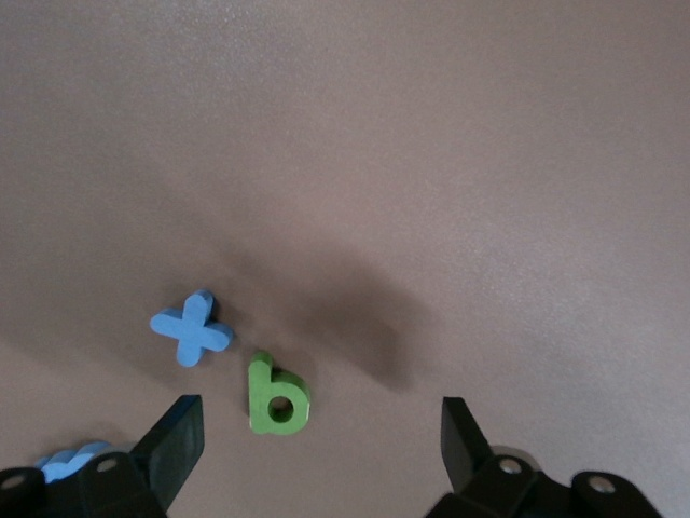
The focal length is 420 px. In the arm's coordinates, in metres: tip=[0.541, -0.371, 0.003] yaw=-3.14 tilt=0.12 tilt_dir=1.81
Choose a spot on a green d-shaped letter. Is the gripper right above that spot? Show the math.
Green d-shaped letter: pixel (270, 385)
Spot straight below the gripper: (322, 409)
Gap right in the image ≈ -0.020 m
Gap up in the image ≈ 0.016 m
Image right, in the arm's axes = (cos(yaw), sin(yaw)) = (cos(-3.14), sin(-3.14)) = (-1.000, -0.002)
Image up, in the arm's axes = (-sin(yaw), cos(yaw)) = (0.002, -1.000)
Move = gap right × image right + gap up × image up = -0.020 × (-1.000, -0.002) + 0.016 × (0.002, -1.000) = (0.020, -0.016) m
Target = tip + move = (0.541, -0.371) + (0.020, -0.016) = (0.561, -0.387) m
Length of the move = √(0.020² + (-0.016)²) = 0.026 m
Lined up (within 0.02 m)? 0.026 ≥ 0.02, so no
